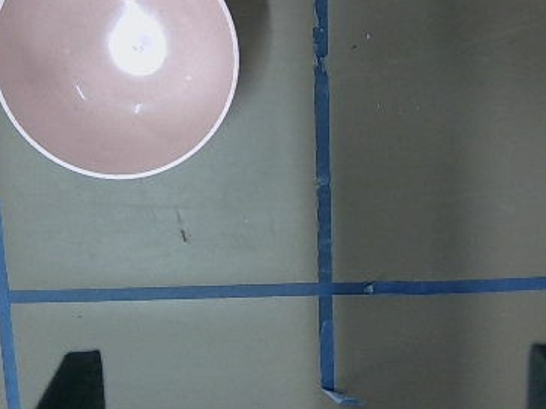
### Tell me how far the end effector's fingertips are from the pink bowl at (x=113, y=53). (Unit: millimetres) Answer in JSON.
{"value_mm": 350}

